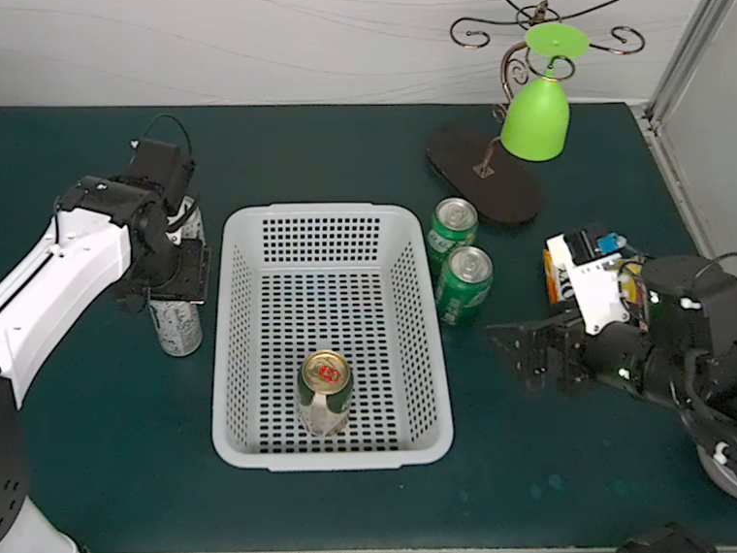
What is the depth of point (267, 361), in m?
0.94
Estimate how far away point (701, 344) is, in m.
0.53
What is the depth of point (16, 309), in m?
0.51
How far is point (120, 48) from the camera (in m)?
1.18
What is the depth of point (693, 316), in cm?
52.5
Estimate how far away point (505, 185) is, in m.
1.13
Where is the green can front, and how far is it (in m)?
(467, 272), 0.910 m
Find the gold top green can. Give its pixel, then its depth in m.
(326, 379), 0.808 m
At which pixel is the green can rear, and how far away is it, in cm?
(455, 222), 96.1 cm
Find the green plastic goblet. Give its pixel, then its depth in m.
(535, 128), 0.940 m
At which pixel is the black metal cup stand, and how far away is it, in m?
(499, 179), 1.139 m
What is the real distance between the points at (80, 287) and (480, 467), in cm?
57.1
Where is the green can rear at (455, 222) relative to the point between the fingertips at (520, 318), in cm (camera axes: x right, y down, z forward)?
-1.5, -8.4, 23.1
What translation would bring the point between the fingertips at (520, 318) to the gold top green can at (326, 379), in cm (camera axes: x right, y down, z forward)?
-19.6, 8.5, 7.8
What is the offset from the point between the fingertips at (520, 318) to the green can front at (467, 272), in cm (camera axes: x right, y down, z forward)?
-1.0, -2.4, 18.1
